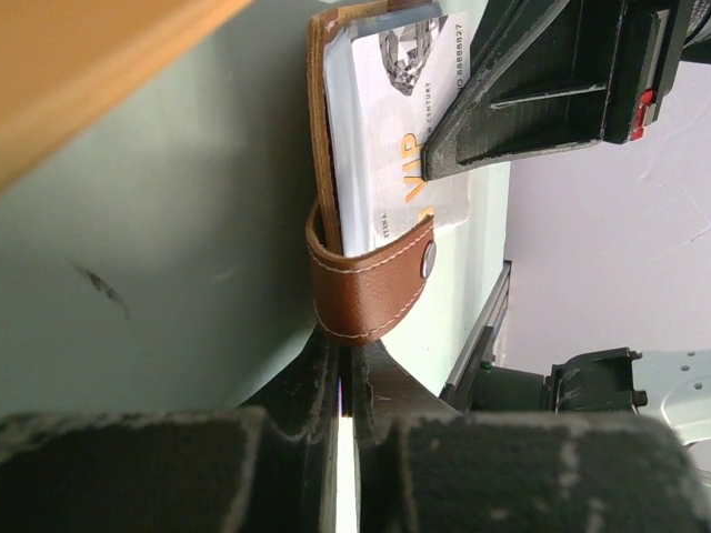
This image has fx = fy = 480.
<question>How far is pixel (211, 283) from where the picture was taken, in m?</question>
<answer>About 0.108 m</answer>
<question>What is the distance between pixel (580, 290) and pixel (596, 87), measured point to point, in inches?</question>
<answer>About 22.1 in</answer>
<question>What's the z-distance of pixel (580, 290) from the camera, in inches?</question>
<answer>About 27.3 in</answer>
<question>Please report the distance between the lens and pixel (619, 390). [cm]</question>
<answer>About 38.4 cm</answer>
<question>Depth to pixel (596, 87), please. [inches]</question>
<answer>About 7.6 in</answer>
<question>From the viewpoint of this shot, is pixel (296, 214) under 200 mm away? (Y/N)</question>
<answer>Y</answer>
